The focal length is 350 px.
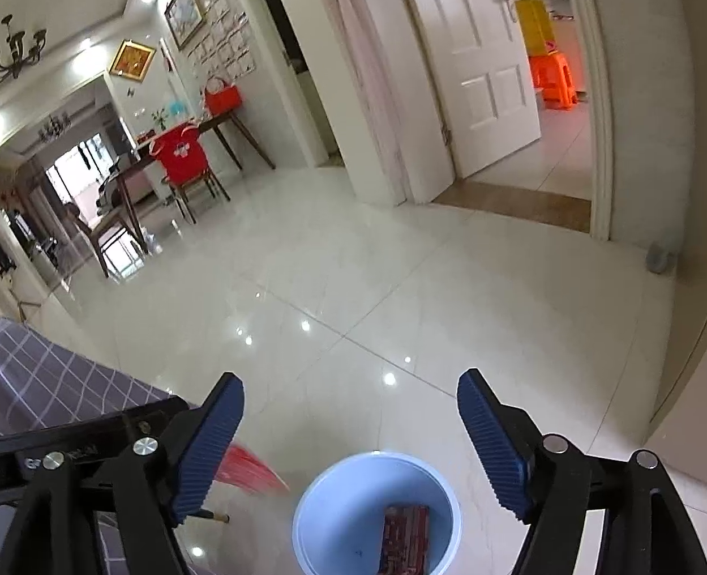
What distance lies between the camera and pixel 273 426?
88.0 centimetres

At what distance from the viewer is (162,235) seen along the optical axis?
105.07 inches

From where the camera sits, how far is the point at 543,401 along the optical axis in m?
0.684

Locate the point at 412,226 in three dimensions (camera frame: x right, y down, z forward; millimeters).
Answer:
(248, -255, 1444)

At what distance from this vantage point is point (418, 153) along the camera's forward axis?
1439 millimetres

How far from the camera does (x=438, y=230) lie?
1.359 m

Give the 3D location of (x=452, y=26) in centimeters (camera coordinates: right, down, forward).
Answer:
(45.9, -119.7, 122.4)

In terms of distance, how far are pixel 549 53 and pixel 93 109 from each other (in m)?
5.258

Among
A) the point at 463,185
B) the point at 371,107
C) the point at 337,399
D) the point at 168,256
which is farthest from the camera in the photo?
the point at 168,256

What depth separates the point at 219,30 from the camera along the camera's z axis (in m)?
2.155

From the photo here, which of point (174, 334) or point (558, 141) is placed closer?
point (174, 334)

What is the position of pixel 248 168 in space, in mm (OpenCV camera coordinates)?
(-1072, -1219, 3325)

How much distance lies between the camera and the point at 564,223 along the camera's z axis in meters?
1.137

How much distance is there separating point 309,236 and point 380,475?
1.312m

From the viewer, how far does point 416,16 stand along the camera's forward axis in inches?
44.92

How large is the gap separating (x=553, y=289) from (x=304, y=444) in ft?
2.710

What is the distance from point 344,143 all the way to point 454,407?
1294 millimetres

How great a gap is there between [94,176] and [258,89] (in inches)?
122.09

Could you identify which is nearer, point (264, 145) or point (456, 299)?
point (456, 299)

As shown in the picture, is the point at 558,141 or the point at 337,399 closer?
the point at 337,399

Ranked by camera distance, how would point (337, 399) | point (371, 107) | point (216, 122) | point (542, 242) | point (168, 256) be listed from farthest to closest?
point (216, 122) > point (168, 256) > point (371, 107) > point (542, 242) > point (337, 399)

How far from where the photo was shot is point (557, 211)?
1205mm

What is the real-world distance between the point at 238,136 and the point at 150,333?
2.281 metres
